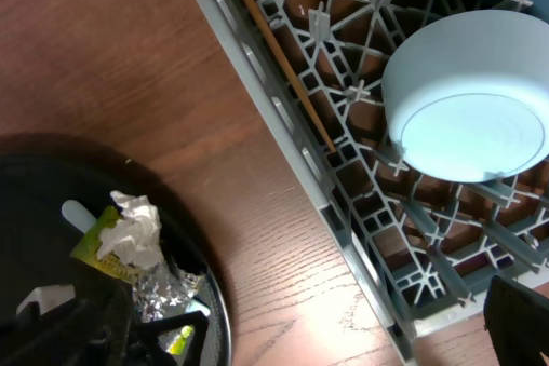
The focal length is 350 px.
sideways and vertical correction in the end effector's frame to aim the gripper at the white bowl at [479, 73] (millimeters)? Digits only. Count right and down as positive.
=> 90, -45
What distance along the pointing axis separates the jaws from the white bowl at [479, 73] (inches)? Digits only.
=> 4.7
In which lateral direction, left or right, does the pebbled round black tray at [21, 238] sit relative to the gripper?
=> left
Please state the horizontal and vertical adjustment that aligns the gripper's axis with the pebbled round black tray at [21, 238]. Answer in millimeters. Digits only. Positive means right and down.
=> -287, 127
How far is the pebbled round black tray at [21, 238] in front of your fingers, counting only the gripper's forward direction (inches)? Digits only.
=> 8.5
